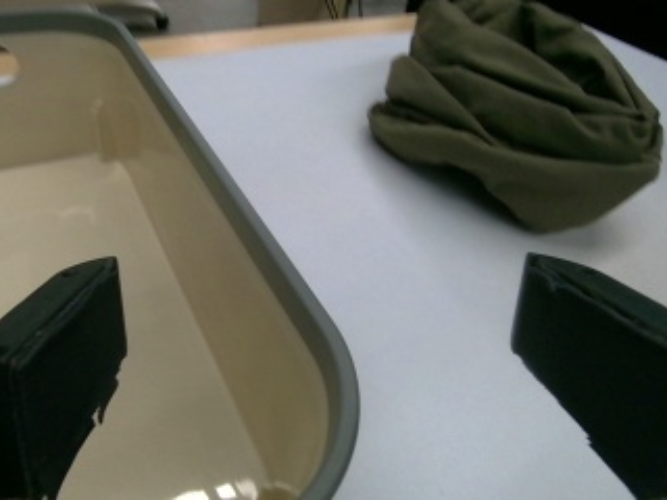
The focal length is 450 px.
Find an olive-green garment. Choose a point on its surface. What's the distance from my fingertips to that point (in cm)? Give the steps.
Where the fingertips would meet: at (307, 280), depth ≈ 11.4 cm
Olive-green garment: at (515, 107), depth ≈ 25.4 cm
Ahead = object depth - fingertip depth = 25.4 - 11.4 = 14.0 cm
Right of the fingertips ≈ 13.0 cm
Down from the fingertips ≈ -8.8 cm
Distance = sqrt(ahead^2 + right^2 + down^2) = sqrt(14.0^2 + 13.0^2 + (-8.8)^2) = 21.0 cm
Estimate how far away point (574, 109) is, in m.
0.246
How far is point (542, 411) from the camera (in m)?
0.202
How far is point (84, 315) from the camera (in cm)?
7.5
